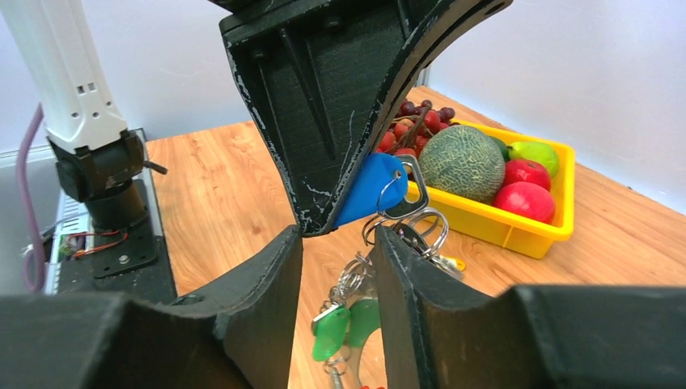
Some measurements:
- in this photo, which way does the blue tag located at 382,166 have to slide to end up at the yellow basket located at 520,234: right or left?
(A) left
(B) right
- (B)
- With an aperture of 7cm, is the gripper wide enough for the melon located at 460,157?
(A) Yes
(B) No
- (B)
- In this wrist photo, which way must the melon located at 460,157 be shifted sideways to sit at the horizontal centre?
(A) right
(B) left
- (B)
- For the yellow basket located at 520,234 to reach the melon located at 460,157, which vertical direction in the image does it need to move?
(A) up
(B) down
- (A)
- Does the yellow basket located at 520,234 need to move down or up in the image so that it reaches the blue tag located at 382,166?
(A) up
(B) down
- (A)
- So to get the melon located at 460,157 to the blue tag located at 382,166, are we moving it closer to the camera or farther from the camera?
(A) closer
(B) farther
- (A)
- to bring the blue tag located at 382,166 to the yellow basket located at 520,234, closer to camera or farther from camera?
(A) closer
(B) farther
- (B)
